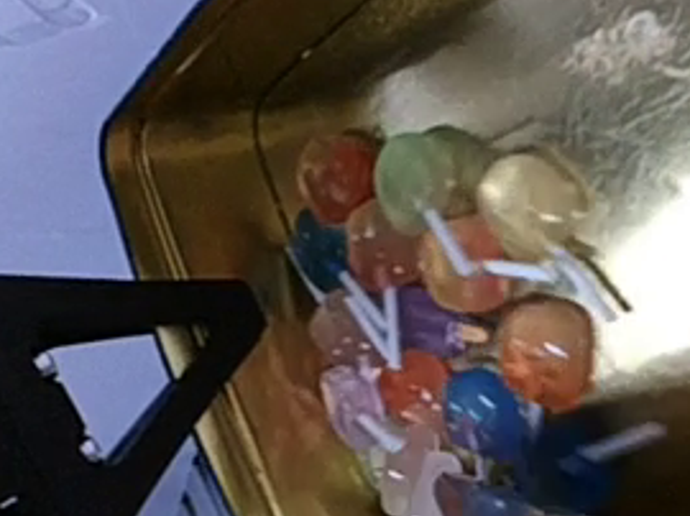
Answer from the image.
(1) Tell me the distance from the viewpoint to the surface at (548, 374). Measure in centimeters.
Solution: 19.0
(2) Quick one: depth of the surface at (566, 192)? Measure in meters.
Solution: 0.183
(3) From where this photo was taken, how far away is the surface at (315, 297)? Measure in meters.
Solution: 0.237
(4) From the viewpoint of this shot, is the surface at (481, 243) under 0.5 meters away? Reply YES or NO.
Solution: YES.
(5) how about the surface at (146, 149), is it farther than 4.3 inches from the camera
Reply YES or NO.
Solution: YES.
